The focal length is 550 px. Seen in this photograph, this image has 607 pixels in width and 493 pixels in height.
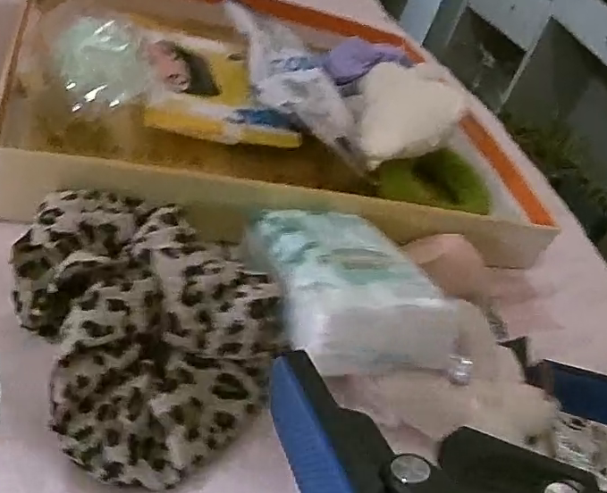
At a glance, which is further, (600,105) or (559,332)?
(600,105)

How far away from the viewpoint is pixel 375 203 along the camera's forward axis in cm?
23.2

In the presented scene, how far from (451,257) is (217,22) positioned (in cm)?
25.6

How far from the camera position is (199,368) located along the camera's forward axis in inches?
6.25

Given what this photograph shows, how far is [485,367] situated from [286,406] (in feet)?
0.385

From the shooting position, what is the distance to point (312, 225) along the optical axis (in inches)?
7.85

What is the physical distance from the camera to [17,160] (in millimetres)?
165

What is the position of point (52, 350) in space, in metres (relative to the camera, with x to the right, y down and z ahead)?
(-0.076, 0.034, 0.156)

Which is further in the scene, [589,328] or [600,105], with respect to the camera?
[600,105]

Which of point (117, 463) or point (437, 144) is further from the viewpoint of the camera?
point (437, 144)

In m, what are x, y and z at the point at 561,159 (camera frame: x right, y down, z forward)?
(0.780, -0.234, 1.483)

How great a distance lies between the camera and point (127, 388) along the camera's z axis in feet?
0.474

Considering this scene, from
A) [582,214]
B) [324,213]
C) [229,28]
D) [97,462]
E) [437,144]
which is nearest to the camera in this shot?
[97,462]

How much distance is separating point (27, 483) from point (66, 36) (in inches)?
7.21

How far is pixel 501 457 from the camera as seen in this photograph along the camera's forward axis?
0.153 meters

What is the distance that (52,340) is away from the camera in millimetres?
157

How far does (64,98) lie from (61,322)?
109mm

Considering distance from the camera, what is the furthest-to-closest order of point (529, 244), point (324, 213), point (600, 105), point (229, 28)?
point (600, 105) > point (229, 28) > point (529, 244) > point (324, 213)

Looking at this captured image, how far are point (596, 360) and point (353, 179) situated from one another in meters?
0.182

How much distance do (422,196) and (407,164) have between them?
1.9cm

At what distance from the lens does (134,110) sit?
0.221 meters

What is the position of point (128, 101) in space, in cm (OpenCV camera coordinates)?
(-7.2, -6.1, 21.6)

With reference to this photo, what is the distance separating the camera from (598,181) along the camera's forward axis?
139.4cm
